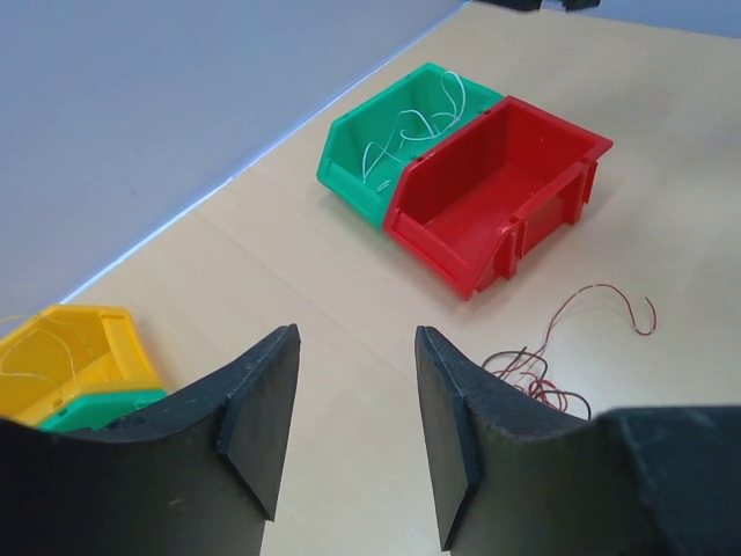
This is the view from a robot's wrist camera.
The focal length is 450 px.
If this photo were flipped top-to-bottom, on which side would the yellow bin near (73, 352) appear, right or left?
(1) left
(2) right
(1)

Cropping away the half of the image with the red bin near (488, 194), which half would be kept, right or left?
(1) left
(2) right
(1)

